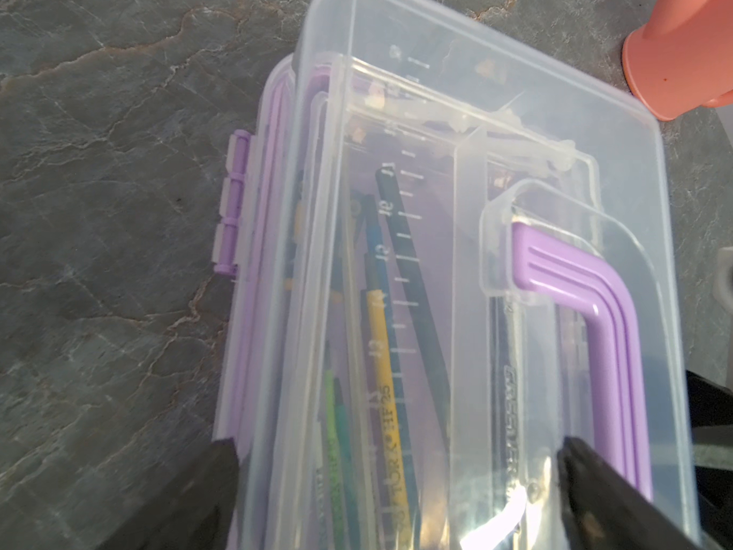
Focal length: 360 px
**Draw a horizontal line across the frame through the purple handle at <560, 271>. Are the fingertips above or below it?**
below

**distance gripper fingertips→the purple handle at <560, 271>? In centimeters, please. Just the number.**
7.2

